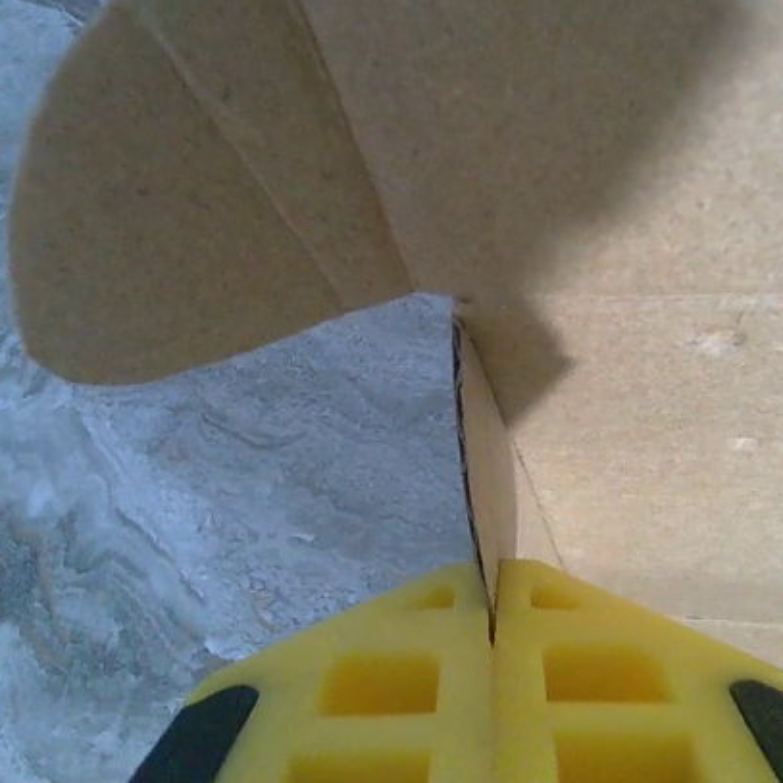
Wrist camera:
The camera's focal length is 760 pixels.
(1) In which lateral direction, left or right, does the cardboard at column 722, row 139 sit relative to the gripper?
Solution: right
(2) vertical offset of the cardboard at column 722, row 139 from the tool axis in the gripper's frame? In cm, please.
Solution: up 5.9 cm
